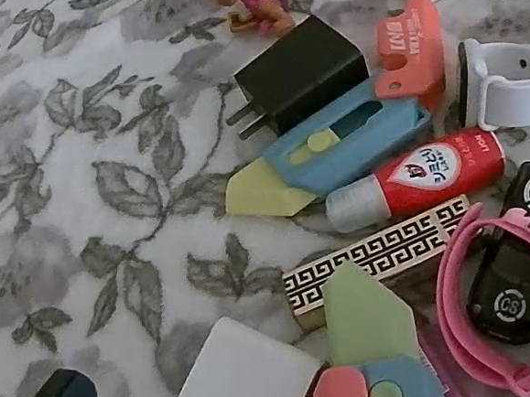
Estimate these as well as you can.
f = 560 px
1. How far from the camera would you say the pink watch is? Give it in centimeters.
about 19.0 centimeters
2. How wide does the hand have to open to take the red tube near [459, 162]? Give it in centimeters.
about 2.4 centimeters
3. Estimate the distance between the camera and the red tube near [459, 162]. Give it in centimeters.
about 22.2 centimeters
